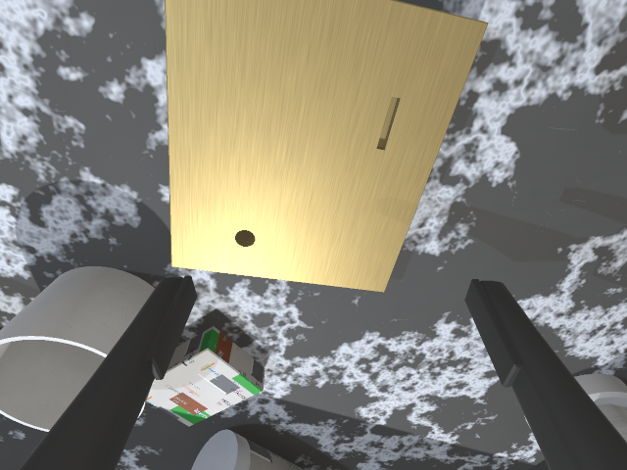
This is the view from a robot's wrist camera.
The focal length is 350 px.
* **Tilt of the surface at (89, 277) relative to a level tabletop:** 86 degrees
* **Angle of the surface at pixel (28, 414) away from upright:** 2 degrees
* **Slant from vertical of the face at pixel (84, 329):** 3 degrees
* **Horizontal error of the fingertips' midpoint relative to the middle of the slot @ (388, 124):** 0.04 m
